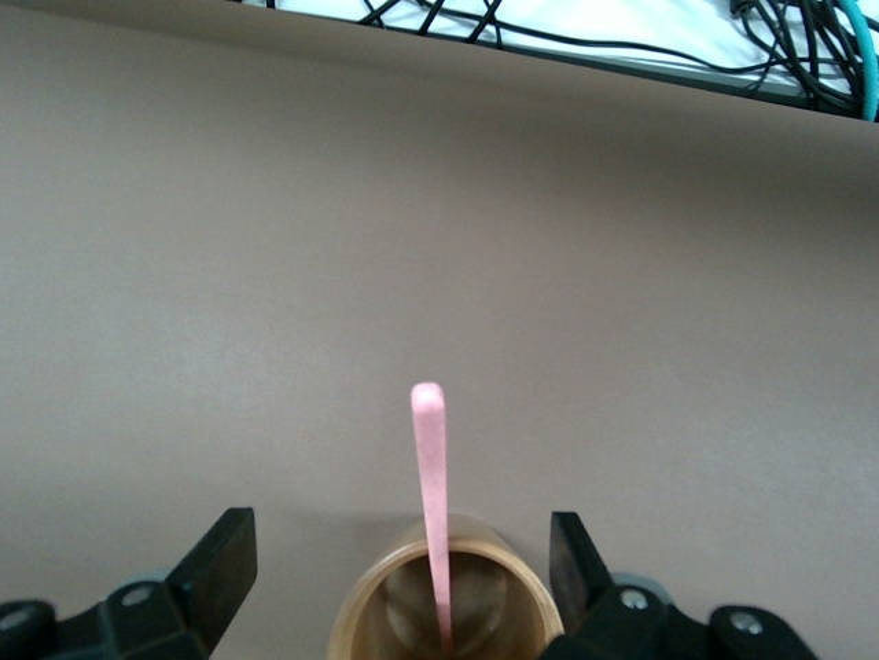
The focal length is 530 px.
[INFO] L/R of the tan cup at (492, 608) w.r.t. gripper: right
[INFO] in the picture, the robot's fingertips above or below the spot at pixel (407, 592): above
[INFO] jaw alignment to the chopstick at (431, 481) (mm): right by 8, then up by 16
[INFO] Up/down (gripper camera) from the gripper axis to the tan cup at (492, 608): down
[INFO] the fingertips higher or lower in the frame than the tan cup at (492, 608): higher
